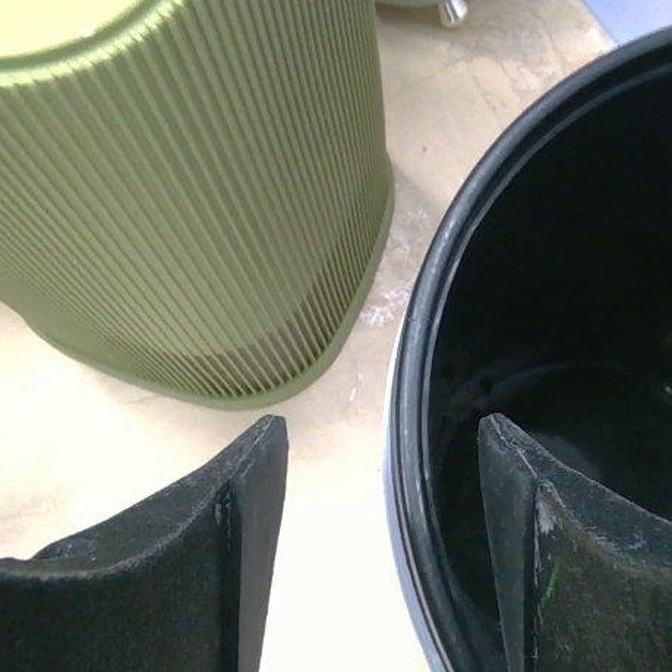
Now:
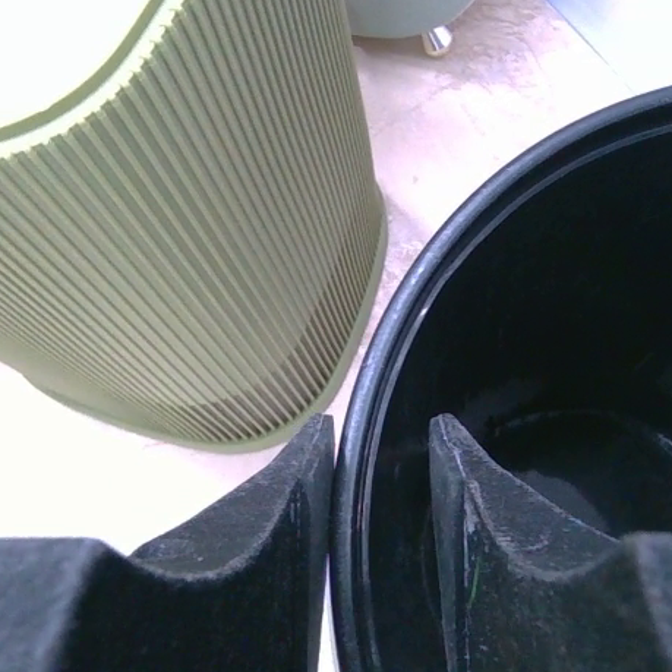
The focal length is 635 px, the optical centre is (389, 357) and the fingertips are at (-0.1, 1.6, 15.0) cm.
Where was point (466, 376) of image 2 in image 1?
[483, 347]
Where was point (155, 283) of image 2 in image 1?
[169, 231]
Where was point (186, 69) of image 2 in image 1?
[214, 23]
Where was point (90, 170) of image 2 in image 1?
[109, 109]
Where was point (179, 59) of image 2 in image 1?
[208, 12]
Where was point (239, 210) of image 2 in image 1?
[256, 166]
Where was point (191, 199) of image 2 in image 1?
[209, 151]
